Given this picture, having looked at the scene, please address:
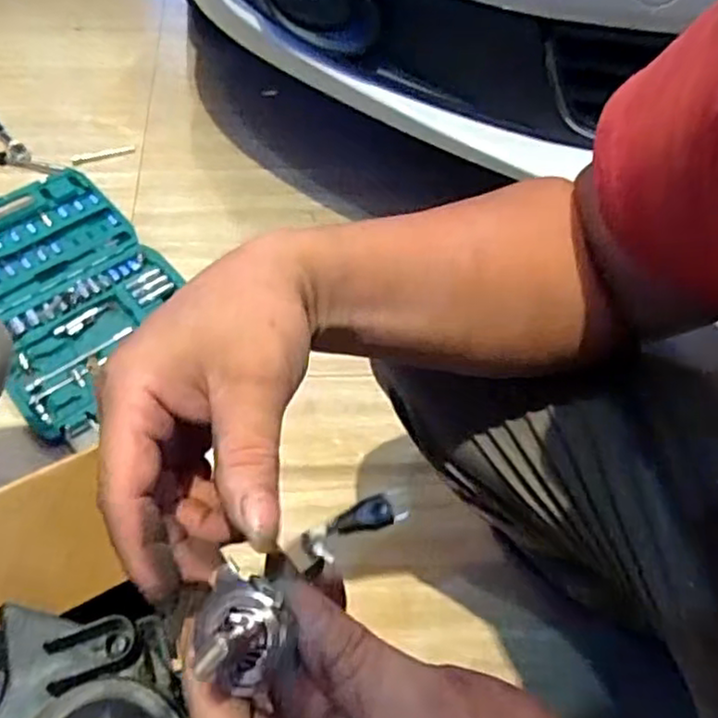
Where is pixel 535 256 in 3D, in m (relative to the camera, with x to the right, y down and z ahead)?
(0.087, -0.054, 0.349)

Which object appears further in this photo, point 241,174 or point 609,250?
point 241,174

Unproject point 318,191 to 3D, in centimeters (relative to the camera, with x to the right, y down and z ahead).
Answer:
(-6.8, -27.0, 103.9)

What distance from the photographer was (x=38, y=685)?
1.074ft

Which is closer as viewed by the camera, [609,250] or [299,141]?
[609,250]

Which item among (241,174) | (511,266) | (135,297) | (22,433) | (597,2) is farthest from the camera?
(241,174)

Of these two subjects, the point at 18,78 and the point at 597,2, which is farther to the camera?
the point at 18,78

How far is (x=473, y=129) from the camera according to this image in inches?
29.46

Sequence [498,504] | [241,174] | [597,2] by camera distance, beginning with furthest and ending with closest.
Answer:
[241,174] > [597,2] > [498,504]

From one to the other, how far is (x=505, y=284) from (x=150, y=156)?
2.768 feet

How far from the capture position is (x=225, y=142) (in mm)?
1056

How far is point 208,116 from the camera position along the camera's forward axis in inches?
42.91

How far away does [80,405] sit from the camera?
0.747 m

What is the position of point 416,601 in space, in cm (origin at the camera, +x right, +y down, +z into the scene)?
(5.1, 23.1, 70.2)

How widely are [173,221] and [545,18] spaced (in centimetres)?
56.5

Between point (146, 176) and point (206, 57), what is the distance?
0.346 meters

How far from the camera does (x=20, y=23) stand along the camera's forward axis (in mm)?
1206

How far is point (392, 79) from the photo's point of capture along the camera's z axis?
0.748m

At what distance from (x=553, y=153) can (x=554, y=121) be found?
35 millimetres

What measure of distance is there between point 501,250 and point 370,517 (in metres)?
0.145

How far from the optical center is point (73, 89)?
1100mm

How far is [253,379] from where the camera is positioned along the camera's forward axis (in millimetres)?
246

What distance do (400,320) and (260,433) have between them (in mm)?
110
